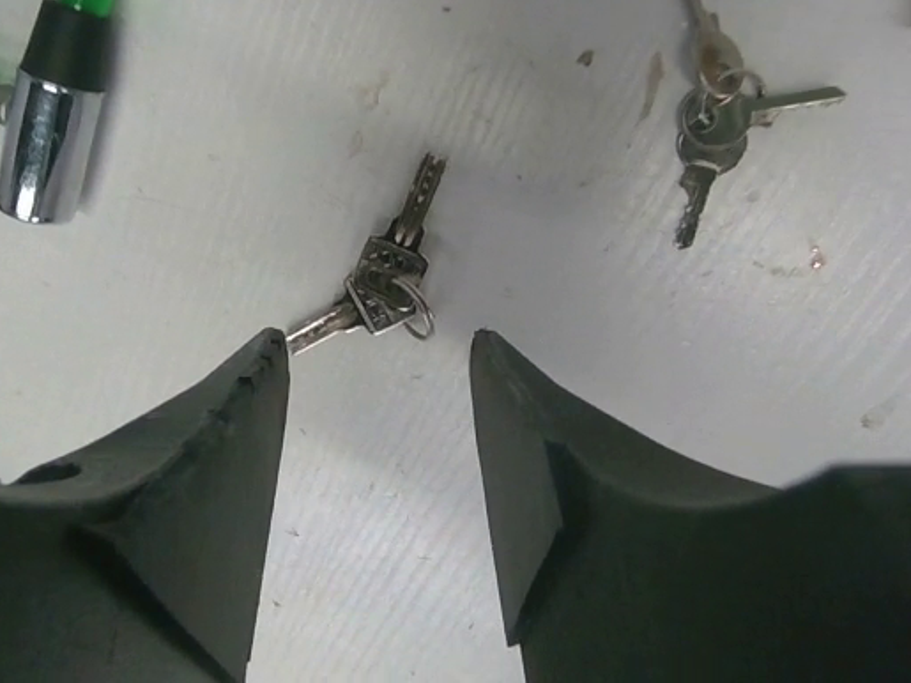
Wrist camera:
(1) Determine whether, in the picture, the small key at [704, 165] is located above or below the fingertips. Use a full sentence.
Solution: The small key at [704, 165] appears above the fingertips in the picture.
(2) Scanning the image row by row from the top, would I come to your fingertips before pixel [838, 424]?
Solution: Yes.
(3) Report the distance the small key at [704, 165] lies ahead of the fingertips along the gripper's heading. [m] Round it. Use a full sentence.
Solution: The along-axis distance from the fingertips to the small key at [704, 165] works out to 0.04 m.
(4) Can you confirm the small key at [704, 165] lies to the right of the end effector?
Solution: Yes.
